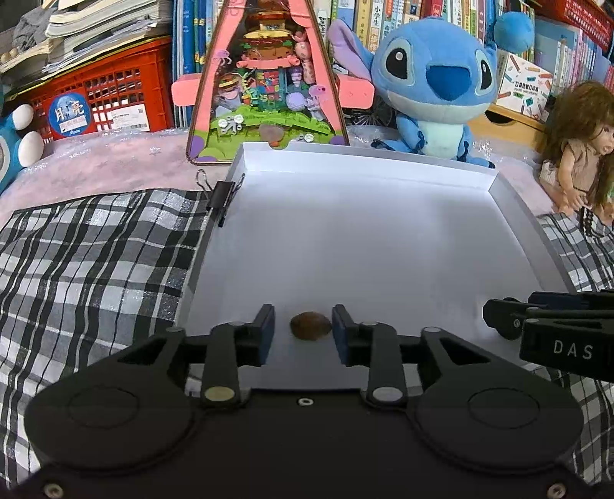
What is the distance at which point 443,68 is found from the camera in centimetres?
21.3

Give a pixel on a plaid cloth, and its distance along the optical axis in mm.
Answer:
(95,249), 195 mm

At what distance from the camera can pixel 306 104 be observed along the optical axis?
10.45 inches

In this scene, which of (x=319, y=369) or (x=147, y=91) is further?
(x=147, y=91)

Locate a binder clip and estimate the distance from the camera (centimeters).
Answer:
(221, 195), 20.7 centimeters

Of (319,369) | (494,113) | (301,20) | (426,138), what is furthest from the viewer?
(494,113)

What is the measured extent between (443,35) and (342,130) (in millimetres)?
154

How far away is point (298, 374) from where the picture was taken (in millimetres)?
151

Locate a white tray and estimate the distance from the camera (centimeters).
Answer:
[514, 214], 25.2 centimeters

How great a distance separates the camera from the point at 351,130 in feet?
1.19

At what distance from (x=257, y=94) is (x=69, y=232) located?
0.770ft

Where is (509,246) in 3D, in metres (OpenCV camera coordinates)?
(0.206, 0.005, 0.236)

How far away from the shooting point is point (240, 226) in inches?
8.74

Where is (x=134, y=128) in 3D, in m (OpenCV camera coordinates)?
(-0.249, -0.165, 0.340)

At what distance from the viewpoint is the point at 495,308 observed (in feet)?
0.56

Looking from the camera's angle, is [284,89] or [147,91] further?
[147,91]

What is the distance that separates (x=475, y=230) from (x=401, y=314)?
0.438 feet

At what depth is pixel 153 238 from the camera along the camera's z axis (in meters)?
0.21

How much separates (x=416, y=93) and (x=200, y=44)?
0.27m

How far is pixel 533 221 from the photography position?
22.4cm
